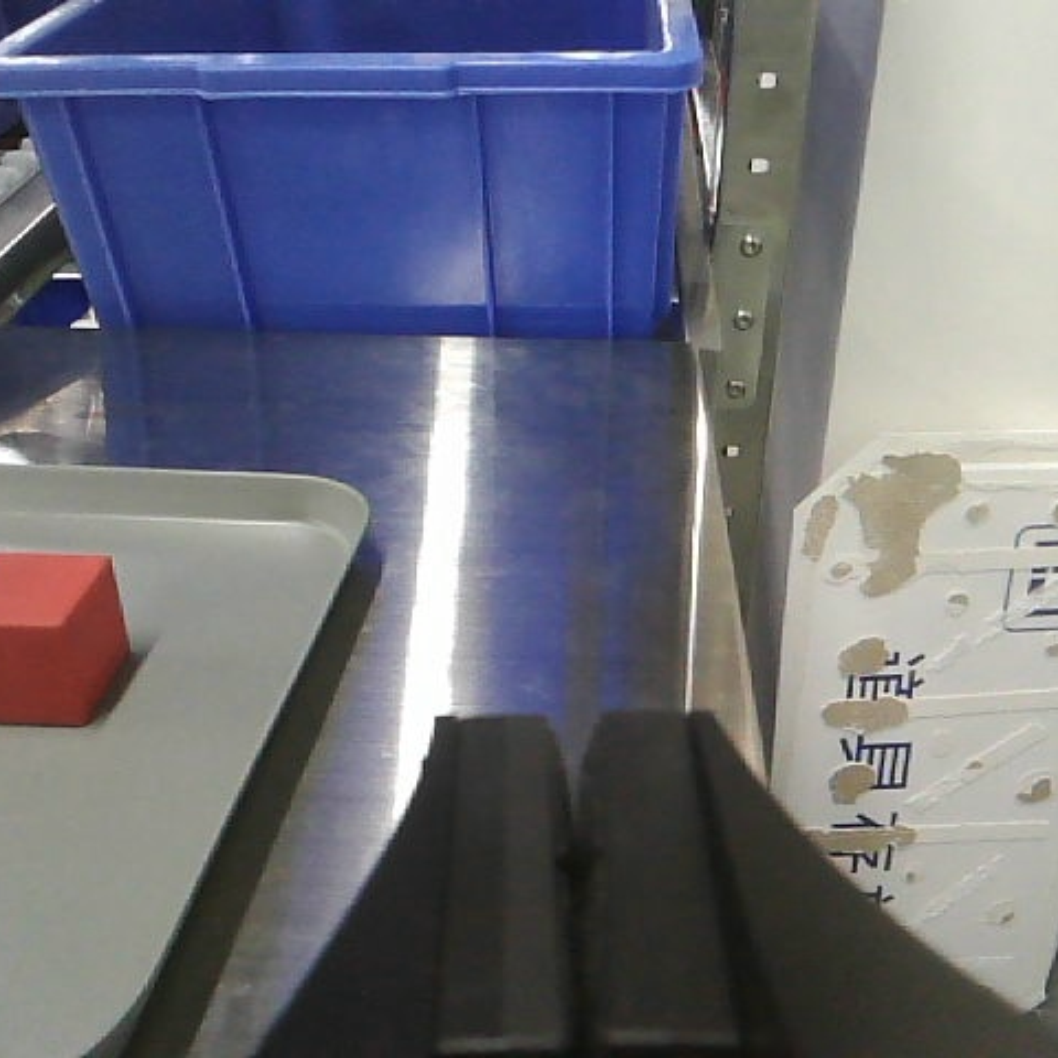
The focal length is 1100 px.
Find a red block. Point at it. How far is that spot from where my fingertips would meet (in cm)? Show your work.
Where the fingertips would meet: at (576, 770), depth ≈ 12.0 cm
Red block: at (31, 633), depth ≈ 30.2 cm
Forward = object depth - fingertip depth = 30.2 - 12.0 = 18.2 cm
Right of the fingertips ≈ -14.7 cm
Down from the fingertips ≈ 0.7 cm
Total distance = √(forward² + right² + down²) = √(18.2² + (-14.7)² + 0.7²) = 23.4 cm
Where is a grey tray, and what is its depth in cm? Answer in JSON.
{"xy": [36, 854], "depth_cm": 28.0}
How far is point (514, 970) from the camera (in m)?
0.076
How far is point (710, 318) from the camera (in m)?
0.613
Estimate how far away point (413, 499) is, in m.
0.436
